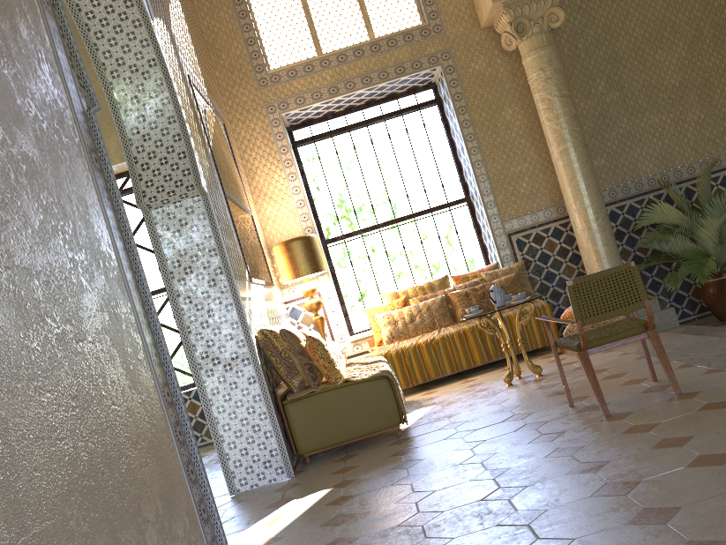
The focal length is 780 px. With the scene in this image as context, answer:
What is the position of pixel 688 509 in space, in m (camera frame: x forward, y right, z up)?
(4.03, 1.70, -1.24)

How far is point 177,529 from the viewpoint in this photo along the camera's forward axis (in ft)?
12.9

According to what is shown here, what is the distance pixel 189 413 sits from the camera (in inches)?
514

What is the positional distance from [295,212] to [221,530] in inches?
353

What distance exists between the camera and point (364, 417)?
8447 millimetres

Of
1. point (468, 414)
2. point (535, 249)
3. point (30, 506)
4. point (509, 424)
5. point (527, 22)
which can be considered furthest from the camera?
point (535, 249)

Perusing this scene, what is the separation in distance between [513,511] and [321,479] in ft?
10.1

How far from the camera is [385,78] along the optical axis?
13.3 m

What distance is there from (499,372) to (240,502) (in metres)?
4.86

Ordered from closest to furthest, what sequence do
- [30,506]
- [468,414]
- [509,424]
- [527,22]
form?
[30,506] → [509,424] → [468,414] → [527,22]

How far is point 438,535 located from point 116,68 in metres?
5.79

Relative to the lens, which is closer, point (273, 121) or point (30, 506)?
point (30, 506)

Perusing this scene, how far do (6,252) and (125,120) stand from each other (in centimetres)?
553

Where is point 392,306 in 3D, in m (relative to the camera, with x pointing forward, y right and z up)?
(12.67, 0.47, -0.55)

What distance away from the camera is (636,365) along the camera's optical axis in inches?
337

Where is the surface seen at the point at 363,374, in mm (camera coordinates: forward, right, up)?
(8807, 0, -1156)

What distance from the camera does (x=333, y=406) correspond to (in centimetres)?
846

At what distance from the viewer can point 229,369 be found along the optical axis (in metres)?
8.10

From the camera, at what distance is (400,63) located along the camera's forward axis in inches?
523

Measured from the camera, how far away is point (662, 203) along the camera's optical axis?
39.3ft

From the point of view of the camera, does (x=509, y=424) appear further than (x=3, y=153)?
Yes

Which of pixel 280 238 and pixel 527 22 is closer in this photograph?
pixel 527 22

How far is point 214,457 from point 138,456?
799 centimetres
